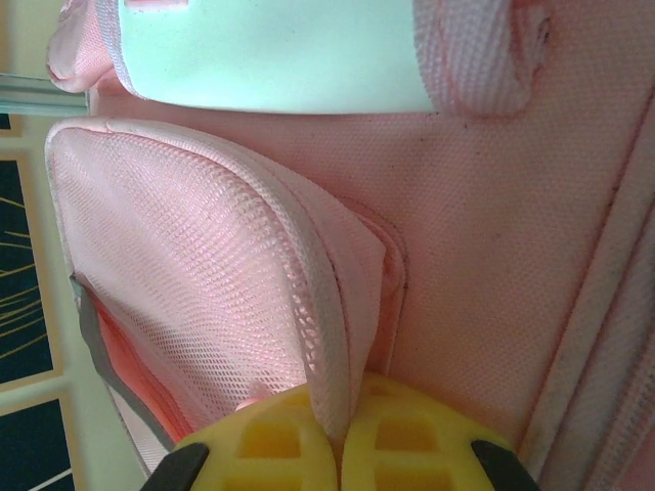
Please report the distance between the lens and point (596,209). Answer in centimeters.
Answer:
6.2 centimeters
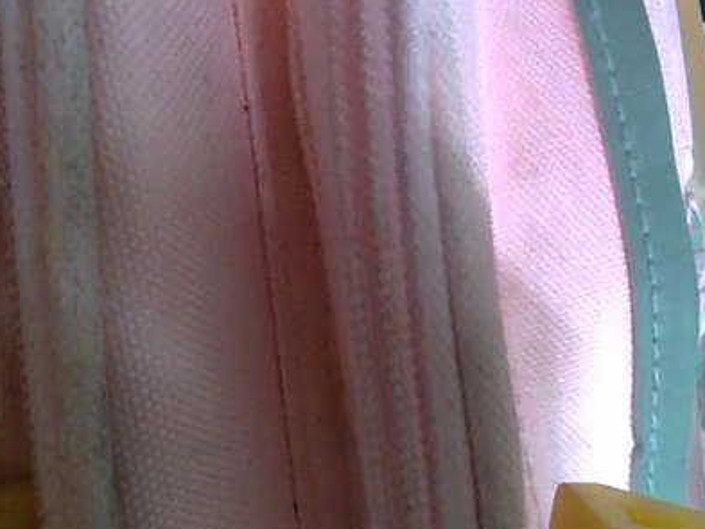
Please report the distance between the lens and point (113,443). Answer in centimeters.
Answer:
6.9 centimeters
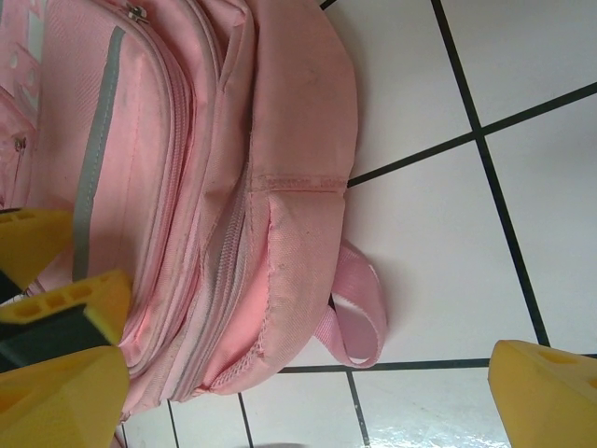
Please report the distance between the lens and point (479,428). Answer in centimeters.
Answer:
16.9 centimeters
